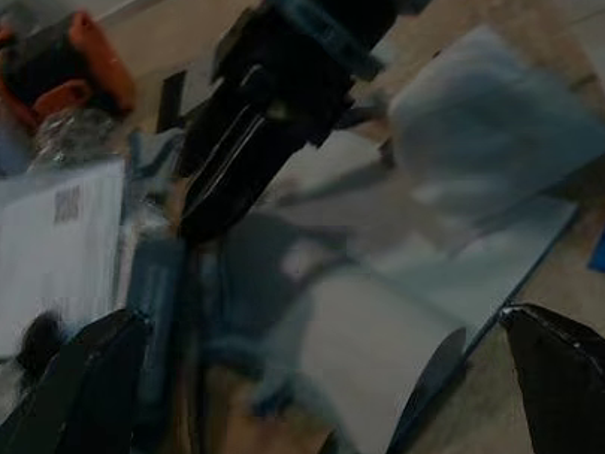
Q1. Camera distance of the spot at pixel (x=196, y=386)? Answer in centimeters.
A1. 27.9cm

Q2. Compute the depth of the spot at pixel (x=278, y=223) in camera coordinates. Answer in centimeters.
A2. 32.7cm

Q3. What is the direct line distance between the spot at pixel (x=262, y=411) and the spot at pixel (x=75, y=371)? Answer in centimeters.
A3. 19.1cm

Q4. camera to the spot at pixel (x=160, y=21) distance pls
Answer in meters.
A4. 0.613m

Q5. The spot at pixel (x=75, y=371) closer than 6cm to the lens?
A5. Nope

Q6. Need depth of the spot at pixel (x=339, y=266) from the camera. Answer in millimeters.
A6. 292mm

